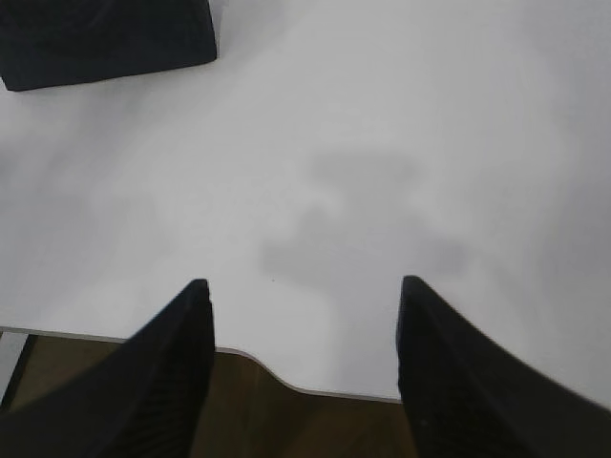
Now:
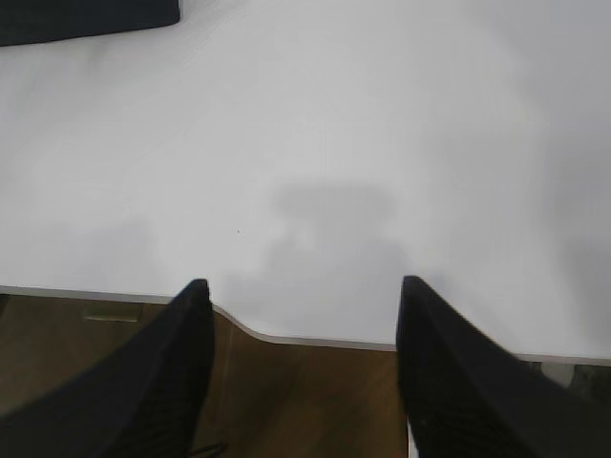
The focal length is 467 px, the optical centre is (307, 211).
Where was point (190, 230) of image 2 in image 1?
[225, 276]
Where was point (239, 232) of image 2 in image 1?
[271, 280]
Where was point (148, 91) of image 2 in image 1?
[186, 131]
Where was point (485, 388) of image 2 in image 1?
on the gripper
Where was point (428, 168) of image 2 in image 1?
[458, 216]
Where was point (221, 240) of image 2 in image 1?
[253, 288]
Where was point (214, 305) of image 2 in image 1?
[246, 354]
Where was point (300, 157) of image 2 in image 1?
[331, 203]
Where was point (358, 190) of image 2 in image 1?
[388, 238]
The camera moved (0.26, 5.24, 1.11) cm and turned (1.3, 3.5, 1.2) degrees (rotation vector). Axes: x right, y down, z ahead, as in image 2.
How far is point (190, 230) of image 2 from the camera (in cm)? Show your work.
In image 1: (225, 276)
Lens distortion: small
Corrected for the turn = (225, 276) rotated by (-1.3, -3.5, -1.2) degrees = (196, 290)
Shift in y = 290 - 230 = 60 px
Pixels from centre = 290 - 211 = 79 px
Depth = (focal length * move down - pixels from centre * move ahead) / shift = (467 * 5.24 - 79 * 1.11) / 60 = (2447.08 - 87.69) / 60 = 2359.39 / 60 = 39.3 cm
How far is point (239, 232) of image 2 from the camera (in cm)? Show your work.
In image 1: (271, 280)
Lens distortion: small
Corrected for the turn = (271, 280) rotated by (-1.3, -3.5, -1.2) degrees = (244, 292)
Shift in y = 292 - 232 = 60 px
Pixels from centre = 292 - 211 = 81 px
Depth = (focal length * move down - pixels from centre * move ahead) / shift = (467 * 5.24 - 81 * 1.11) / 60 = (2447.08 - 89.91) / 60 = 2357.17 / 60 = 39.3 cm
